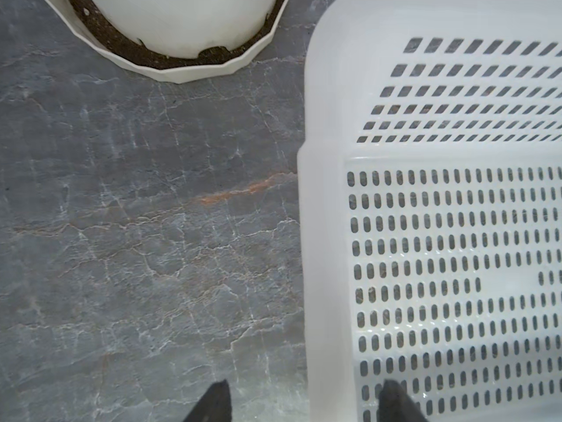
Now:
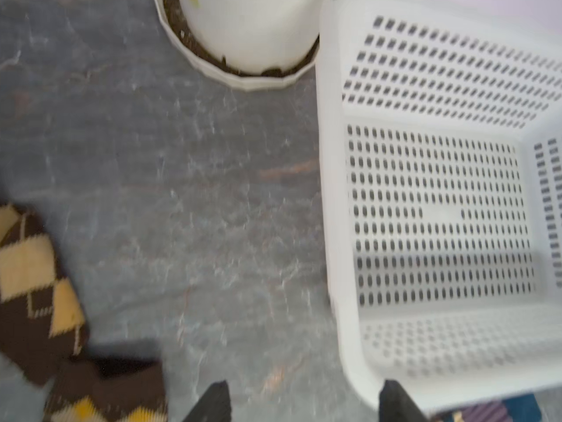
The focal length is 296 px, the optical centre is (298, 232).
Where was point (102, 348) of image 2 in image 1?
out of view
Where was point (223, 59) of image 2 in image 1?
[142, 42]
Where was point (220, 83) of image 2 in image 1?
[142, 77]
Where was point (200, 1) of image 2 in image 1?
out of view
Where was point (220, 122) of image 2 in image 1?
[143, 132]
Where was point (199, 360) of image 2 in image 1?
out of view
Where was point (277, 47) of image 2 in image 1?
[202, 18]
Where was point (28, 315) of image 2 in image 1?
out of view
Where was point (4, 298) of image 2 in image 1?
out of view
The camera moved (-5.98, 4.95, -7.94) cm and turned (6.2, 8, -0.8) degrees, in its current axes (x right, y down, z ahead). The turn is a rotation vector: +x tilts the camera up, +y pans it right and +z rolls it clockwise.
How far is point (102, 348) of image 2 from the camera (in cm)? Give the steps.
Match in image 1: out of view, so can't triangulate
Depth ≈ 21.6 cm
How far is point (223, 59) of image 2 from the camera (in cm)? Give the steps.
Match in image 1: (142, 42)
Lens distortion: small, but non-square pixels can throw off triangulation
Depth ≈ 26.6 cm
